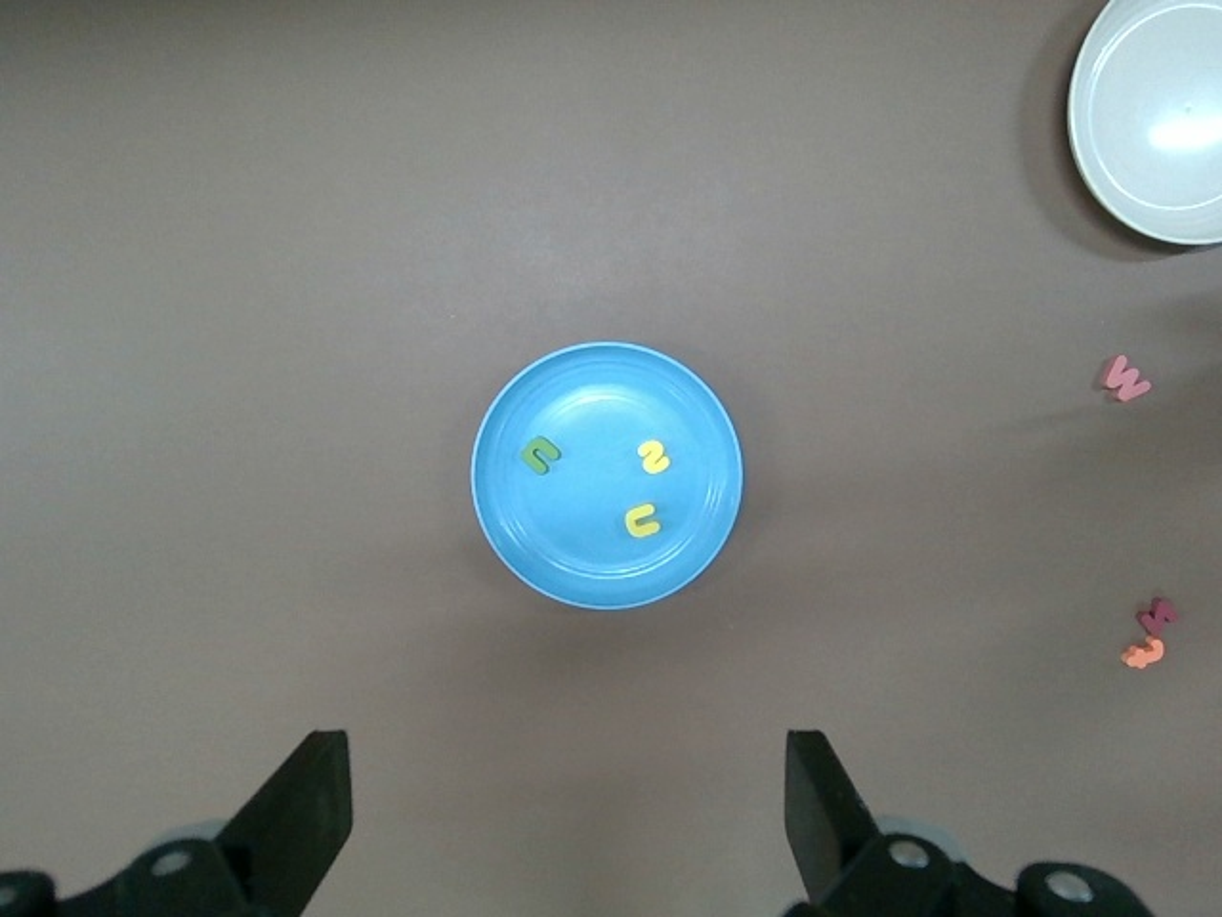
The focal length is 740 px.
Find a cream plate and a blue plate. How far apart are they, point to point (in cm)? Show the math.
Cream plate: at (1156, 115), depth ≈ 53.4 cm
Blue plate: at (583, 545), depth ≈ 56.3 cm
Gap across the image ≈ 52.3 cm
Depth gap = 56.3 - 53.4 = 2.9 cm
Straight-line distance = √(gap across the image² + depth gap²) = √(52.3² + 2.9²) = 52.4 cm
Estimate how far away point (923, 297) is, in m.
0.552
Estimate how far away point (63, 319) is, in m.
0.543
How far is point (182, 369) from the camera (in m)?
0.550
